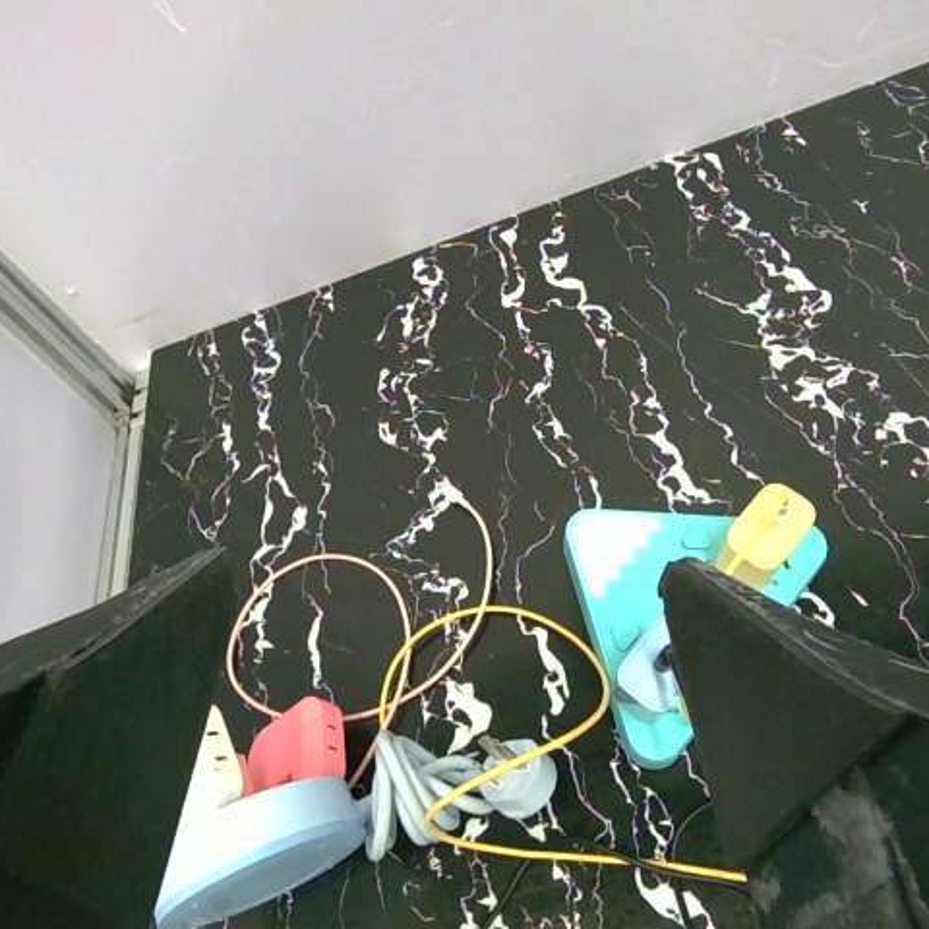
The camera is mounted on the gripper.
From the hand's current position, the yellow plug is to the right.
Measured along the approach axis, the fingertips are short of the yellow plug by 13 cm.
